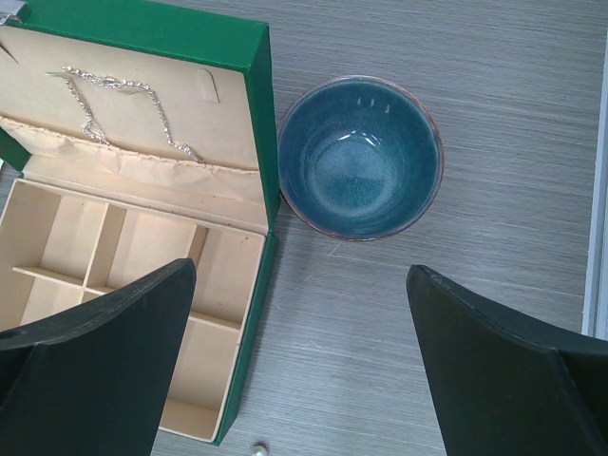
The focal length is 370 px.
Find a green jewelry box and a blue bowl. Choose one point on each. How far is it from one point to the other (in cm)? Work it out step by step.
Green jewelry box: at (98, 214), depth ≈ 36.7 cm
Blue bowl: at (362, 149), depth ≈ 35.8 cm
Offset in the image plane ≈ 26.8 cm
Depth offset = 36.7 - 35.8 = 0.9 cm
Distance = sqrt(offset in the image plane^2 + depth offset^2) = sqrt(26.8^2 + 0.9^2) = 26.8 cm
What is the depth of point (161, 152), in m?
0.266
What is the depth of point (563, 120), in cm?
37.0
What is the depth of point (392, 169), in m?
0.350
